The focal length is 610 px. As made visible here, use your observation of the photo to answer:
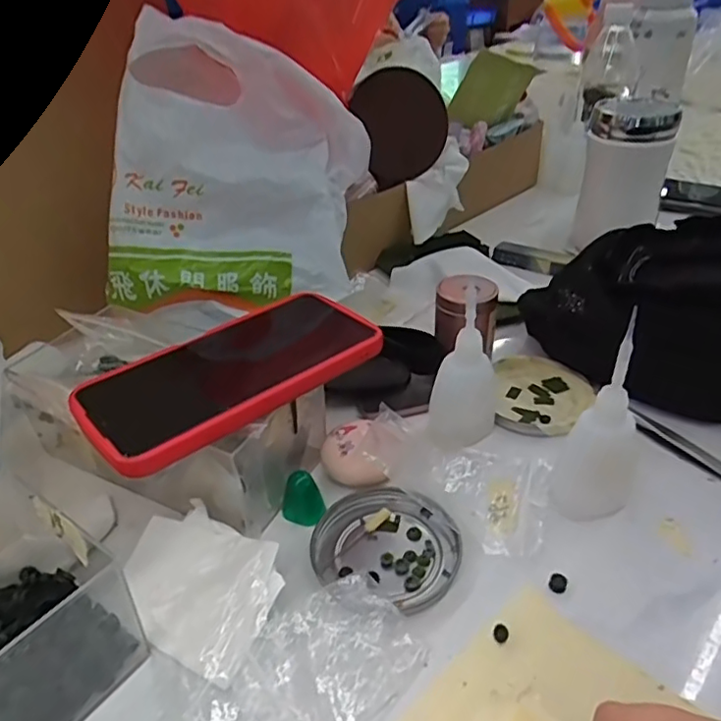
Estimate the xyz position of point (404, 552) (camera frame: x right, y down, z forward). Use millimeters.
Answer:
(24, 105, 334)

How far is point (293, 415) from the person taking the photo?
1.140 feet

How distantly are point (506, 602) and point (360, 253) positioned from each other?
378 mm

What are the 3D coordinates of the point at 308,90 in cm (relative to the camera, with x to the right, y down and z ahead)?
(-4.0, -21.1, 47.8)

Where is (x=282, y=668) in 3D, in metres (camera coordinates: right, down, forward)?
(-0.035, 0.136, 0.271)

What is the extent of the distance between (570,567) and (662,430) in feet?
0.433

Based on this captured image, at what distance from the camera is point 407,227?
2.009ft

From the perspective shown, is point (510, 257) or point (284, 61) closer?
point (284, 61)

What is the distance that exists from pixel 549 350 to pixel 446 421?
114mm

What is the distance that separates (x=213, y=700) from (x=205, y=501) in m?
0.106

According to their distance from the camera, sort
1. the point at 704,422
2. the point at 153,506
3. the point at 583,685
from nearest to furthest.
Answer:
the point at 583,685 → the point at 153,506 → the point at 704,422

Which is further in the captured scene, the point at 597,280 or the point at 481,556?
the point at 597,280

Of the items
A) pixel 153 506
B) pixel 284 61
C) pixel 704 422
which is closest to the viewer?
pixel 153 506

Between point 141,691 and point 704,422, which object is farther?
point 704,422

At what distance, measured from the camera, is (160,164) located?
0.457m

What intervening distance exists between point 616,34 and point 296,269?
0.536 metres

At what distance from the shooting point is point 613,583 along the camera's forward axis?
0.314 meters

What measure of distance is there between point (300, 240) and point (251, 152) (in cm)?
7.6

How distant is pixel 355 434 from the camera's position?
0.381 metres

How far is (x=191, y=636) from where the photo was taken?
0.966ft

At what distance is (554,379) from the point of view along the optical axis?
453 mm

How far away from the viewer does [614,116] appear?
0.548 m

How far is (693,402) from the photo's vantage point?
0.402 metres
